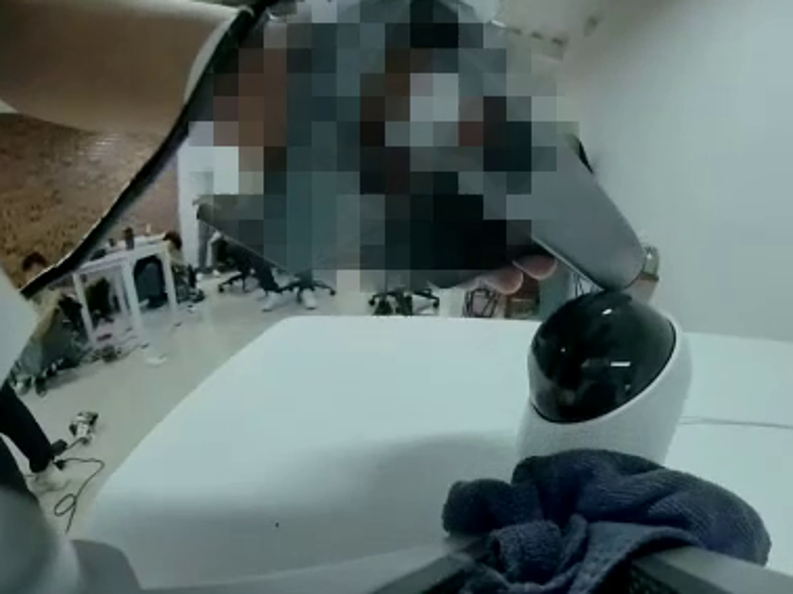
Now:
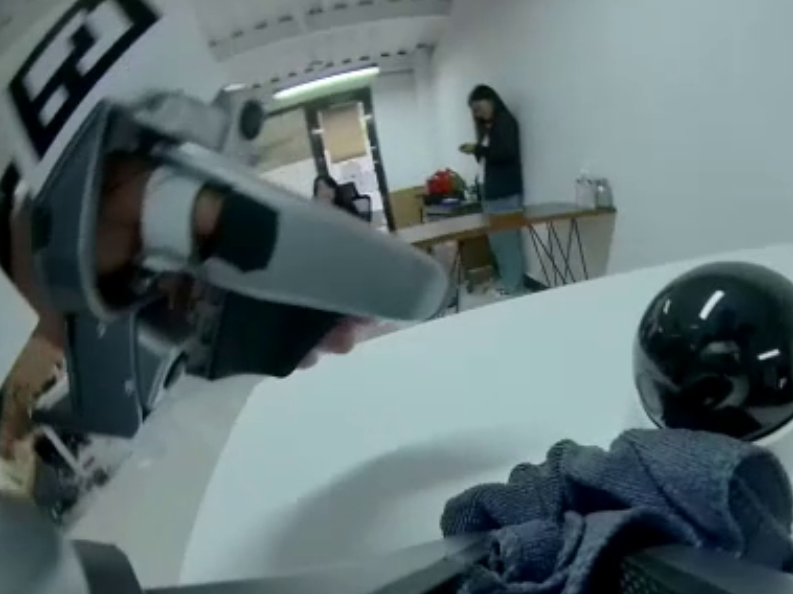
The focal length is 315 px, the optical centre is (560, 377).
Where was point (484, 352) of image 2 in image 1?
[478, 353]
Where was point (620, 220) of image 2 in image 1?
[659, 289]
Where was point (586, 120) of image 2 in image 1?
[654, 190]
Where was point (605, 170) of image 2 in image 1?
[658, 241]
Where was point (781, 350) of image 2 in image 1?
[631, 362]
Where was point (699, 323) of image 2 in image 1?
[584, 332]
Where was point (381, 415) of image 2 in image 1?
[376, 371]
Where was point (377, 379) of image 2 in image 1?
[385, 346]
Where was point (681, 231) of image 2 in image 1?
[711, 312]
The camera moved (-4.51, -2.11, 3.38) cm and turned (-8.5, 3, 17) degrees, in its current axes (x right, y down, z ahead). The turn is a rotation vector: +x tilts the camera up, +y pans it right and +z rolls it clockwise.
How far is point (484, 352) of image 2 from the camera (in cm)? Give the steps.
Match in image 1: (478, 353)
Lens distortion: small
With the camera's turn undone = (478, 353) rotated by (8.5, -3, -17) degrees = (448, 334)
Disparity in x = 448 − 484 = -36 px
Pixels from centre = 448 − 560 = -112 px
Depth = (focal length × move right − pixels from centre × move ahead) ÷ disparity = (315 × (-4.51) − (-112) × 3.38) ÷ (-36) = (-1420.65 − (-378.56)) ÷ (-36) = -1042.09 ÷ (-36) = 28.9 cm
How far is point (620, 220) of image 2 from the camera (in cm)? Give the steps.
Match in image 1: (659, 289)
Lens distortion: too large to triangulate
Estimated depth ≈ 133.4 cm
